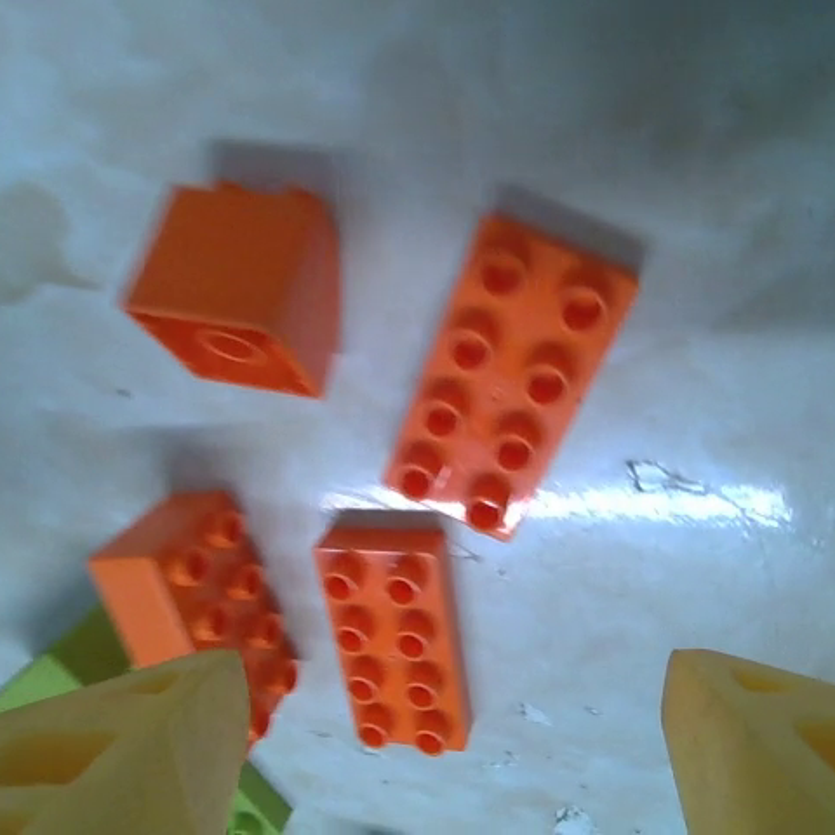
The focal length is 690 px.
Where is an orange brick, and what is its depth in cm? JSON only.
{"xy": [538, 308], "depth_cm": 12.8}
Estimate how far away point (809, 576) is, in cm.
14.7
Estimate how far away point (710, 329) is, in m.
0.132
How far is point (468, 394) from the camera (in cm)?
13.9
